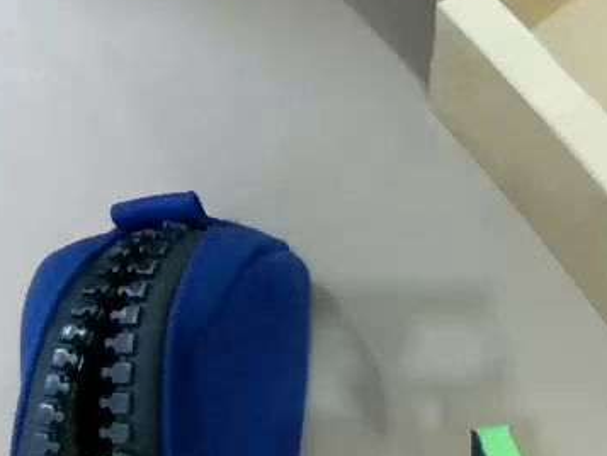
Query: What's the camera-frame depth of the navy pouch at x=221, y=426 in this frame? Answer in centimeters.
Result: Around 17.8 cm.
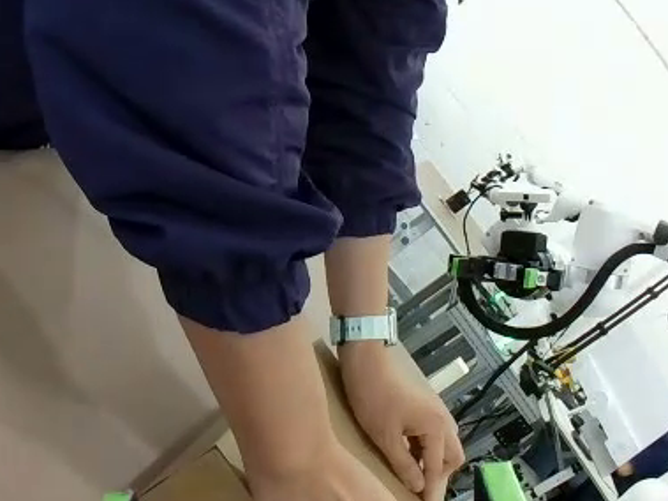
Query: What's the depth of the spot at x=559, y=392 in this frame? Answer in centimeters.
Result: Around 266.5 cm.
